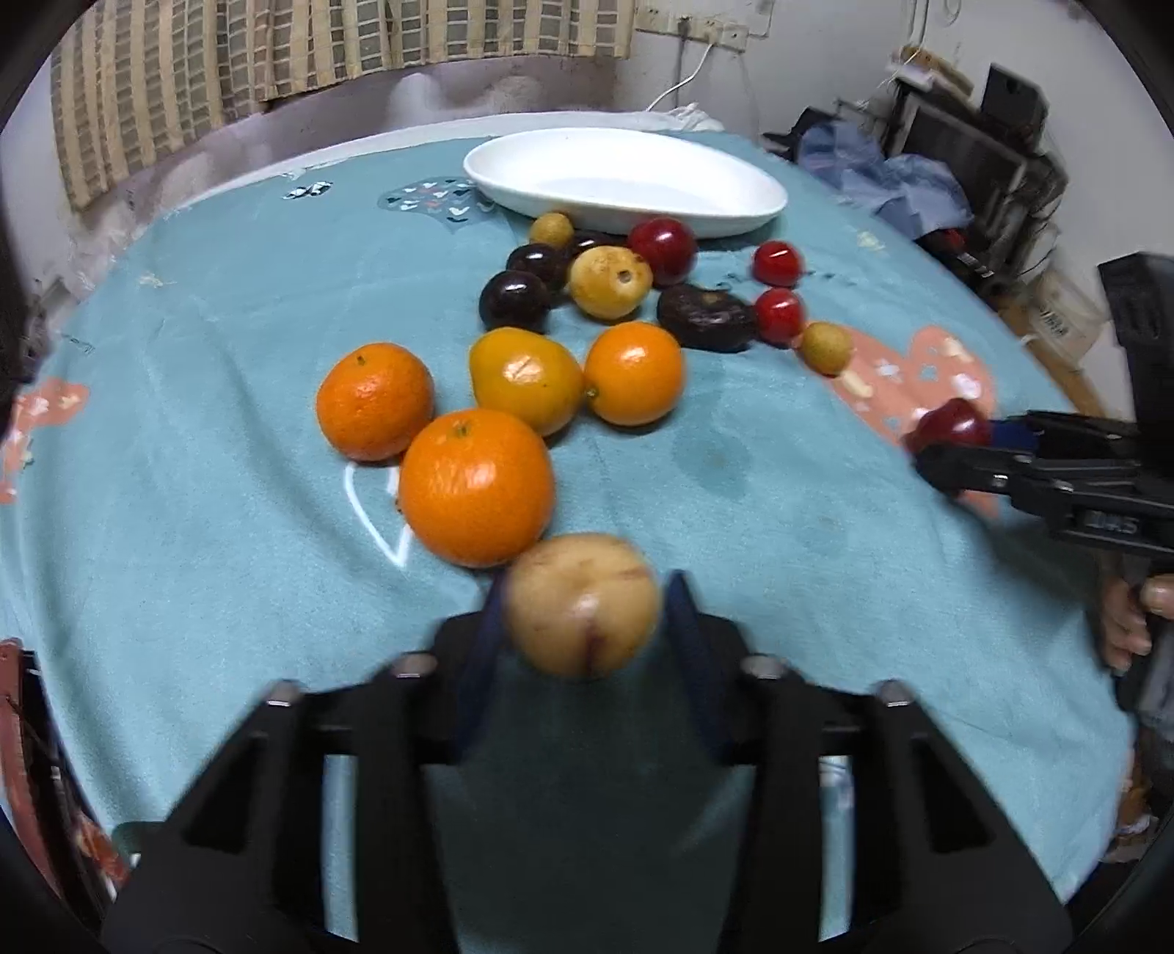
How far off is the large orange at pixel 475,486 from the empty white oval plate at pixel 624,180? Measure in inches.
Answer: around 13.6 in
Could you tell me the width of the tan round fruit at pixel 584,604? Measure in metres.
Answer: around 0.036 m
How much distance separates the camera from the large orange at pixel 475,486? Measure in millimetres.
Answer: around 110 mm
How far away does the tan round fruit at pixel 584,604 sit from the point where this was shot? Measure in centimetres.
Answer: around 9.5 cm
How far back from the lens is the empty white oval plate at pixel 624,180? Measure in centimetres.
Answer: around 33.6 cm
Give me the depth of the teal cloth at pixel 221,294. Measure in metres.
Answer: around 0.215 m
